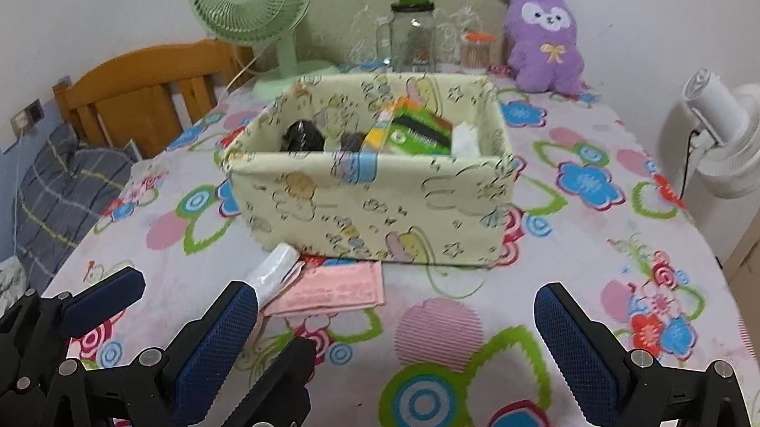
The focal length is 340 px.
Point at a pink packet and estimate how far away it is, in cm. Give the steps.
Location: (343, 287)
Edge pixels: (283, 292), (383, 283)
Size in the image = √((383 − 283)² + (292 − 283)²) = 100 px
Real size ≈ 7.2 cm
Distance = focal length × real size ÷ size in the image = 340 × 7.2 ÷ 100 = 24.5 cm
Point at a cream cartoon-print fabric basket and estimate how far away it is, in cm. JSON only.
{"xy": [356, 205], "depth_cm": 21.9}
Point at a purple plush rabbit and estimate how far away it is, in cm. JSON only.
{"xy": [545, 59], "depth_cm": 48.5}
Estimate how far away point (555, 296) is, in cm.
9.7
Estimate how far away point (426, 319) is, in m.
0.216
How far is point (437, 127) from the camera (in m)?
0.267
